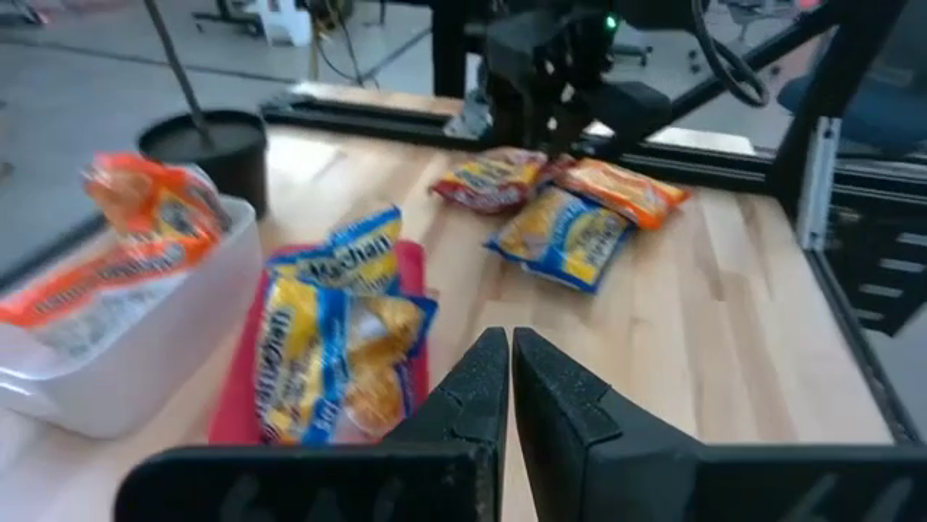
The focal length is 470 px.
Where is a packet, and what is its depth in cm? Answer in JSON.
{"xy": [565, 234], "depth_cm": 47.6}
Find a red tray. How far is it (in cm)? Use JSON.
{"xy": [233, 427], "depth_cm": 27.7}
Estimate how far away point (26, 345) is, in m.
0.307
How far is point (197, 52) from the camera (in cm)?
391.5
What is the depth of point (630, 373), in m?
0.385
